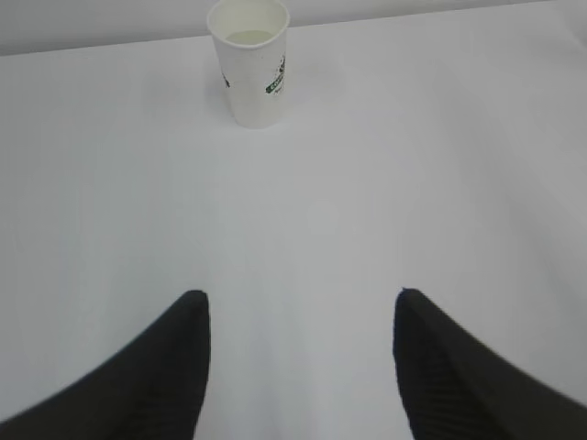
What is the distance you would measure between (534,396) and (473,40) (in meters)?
0.62

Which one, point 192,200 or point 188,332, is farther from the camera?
point 192,200

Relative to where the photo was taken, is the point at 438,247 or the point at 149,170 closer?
the point at 438,247

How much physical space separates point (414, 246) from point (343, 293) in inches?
3.22

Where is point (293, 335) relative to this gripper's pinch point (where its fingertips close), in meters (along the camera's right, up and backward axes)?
(-0.003, -0.072, -0.240)

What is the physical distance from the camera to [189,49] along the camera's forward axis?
0.60 metres

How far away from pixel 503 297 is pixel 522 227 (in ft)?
0.26

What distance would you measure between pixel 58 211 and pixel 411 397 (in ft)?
1.39

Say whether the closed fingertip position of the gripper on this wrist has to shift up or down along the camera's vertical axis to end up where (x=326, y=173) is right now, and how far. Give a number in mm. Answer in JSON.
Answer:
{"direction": "up", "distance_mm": 64}

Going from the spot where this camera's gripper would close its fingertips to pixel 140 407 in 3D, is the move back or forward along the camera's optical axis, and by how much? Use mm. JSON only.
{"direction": "back", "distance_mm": 47}

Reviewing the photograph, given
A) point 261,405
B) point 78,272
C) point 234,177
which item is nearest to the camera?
point 261,405

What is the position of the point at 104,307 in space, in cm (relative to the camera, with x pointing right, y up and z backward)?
(-15.8, -8.5, -37.8)

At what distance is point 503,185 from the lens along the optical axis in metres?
0.45

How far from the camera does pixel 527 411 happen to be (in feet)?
0.22

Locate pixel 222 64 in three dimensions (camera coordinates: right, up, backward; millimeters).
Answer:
(-70, 139, -447)

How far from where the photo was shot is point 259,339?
35.9cm

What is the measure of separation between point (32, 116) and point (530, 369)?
562 mm

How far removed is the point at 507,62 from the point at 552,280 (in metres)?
0.31

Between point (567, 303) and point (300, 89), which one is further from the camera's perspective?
point (300, 89)

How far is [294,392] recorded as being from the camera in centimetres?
33.3

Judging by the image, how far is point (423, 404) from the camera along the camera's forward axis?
9.8 centimetres

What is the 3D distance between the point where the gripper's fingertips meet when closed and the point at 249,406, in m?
0.24

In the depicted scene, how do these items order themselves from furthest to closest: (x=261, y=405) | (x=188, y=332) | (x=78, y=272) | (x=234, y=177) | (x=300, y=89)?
(x=300, y=89) → (x=234, y=177) → (x=78, y=272) → (x=261, y=405) → (x=188, y=332)

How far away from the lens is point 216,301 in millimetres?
380

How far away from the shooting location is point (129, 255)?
40.9 centimetres

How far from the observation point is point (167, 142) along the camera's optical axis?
1.636ft

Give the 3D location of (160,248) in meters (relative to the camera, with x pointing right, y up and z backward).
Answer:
(-0.121, -0.040, -0.413)
